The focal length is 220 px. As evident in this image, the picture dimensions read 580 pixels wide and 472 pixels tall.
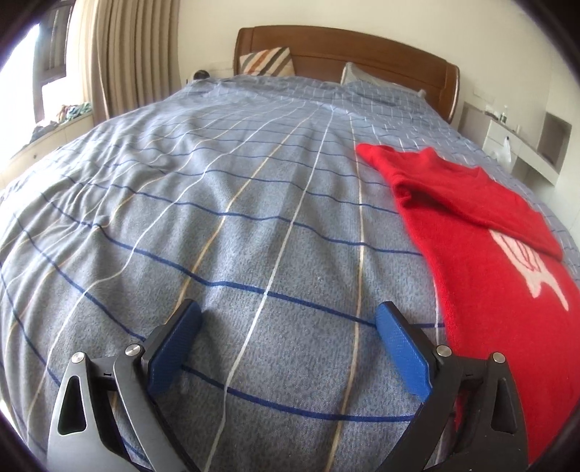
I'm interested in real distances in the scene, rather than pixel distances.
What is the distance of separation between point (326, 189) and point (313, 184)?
13 millimetres

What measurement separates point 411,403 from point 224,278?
0.344 ft

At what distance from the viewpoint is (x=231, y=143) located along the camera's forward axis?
0.845 ft

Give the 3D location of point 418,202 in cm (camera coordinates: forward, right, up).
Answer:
(17.4, 11.8, 3.4)

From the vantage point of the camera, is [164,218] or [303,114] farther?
[303,114]

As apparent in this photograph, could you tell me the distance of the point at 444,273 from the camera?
0.349 feet

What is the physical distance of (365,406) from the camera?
0.064m

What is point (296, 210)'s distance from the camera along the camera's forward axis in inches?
6.05

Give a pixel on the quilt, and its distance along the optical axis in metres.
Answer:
[218,218], 0.141 metres

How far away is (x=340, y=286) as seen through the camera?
107mm

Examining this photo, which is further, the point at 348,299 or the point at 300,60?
the point at 300,60

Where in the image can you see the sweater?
(482, 232)

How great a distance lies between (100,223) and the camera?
0.134 metres

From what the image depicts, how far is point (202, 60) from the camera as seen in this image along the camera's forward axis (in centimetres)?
144.7

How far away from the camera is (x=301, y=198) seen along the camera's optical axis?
168mm

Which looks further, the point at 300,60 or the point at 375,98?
the point at 300,60

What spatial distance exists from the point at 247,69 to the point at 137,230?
1.689 metres

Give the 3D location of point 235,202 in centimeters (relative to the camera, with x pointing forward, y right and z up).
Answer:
(15.5, -3.6, 2.8)

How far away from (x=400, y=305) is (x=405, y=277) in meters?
0.021
